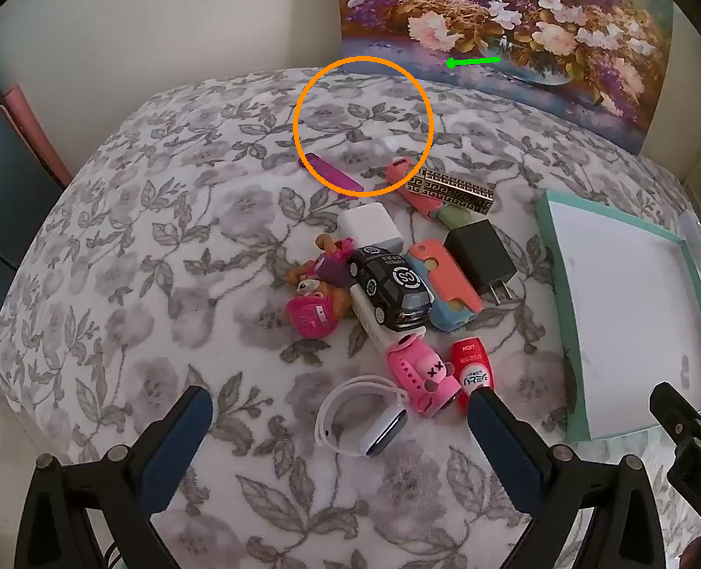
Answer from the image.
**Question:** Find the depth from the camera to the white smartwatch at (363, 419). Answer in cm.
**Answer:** 19.0 cm or so.

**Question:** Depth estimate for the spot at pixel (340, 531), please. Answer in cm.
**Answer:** 15.2 cm.

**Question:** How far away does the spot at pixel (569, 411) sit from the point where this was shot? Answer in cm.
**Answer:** 17.4 cm or so.

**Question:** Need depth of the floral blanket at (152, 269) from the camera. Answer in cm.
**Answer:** Close to 26.1 cm.

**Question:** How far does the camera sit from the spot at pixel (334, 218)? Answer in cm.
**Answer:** Maybe 27.5 cm.

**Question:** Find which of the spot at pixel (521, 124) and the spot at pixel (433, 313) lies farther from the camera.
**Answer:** the spot at pixel (521, 124)

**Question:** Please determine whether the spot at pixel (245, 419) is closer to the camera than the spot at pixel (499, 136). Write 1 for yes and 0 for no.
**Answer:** 1

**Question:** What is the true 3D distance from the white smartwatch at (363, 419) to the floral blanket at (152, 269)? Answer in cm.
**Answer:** Somewhere around 24.8 cm.

